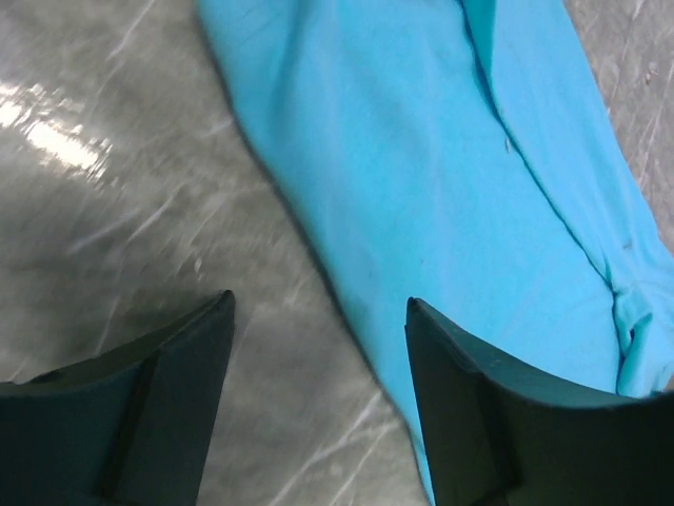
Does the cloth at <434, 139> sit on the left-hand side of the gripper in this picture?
no
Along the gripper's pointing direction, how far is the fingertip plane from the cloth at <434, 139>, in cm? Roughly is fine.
Estimated 10 centimeters.
